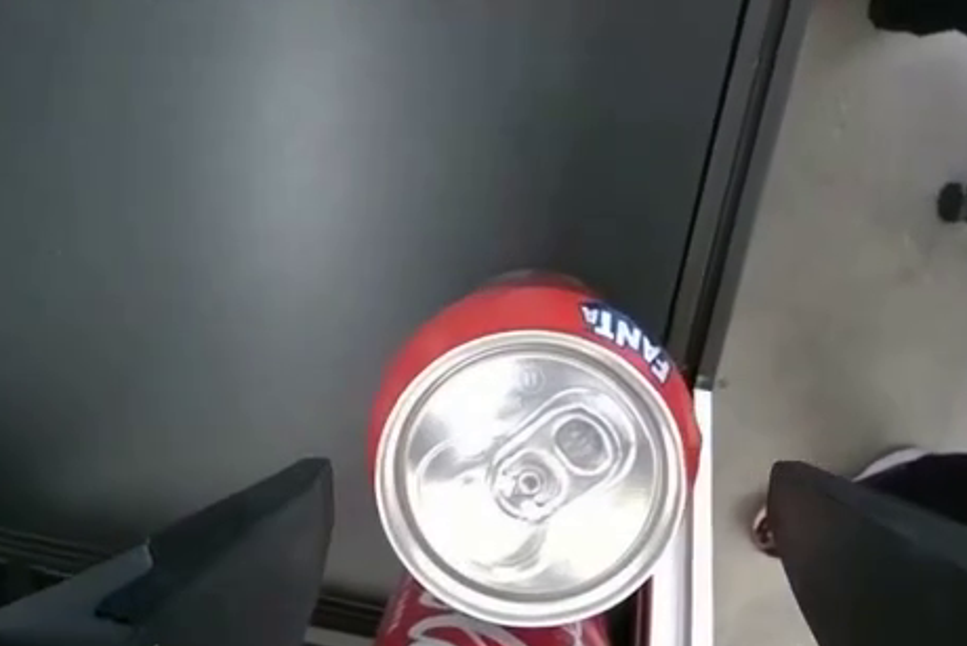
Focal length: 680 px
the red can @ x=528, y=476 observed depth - 117 mm.
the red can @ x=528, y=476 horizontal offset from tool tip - 3 mm left.
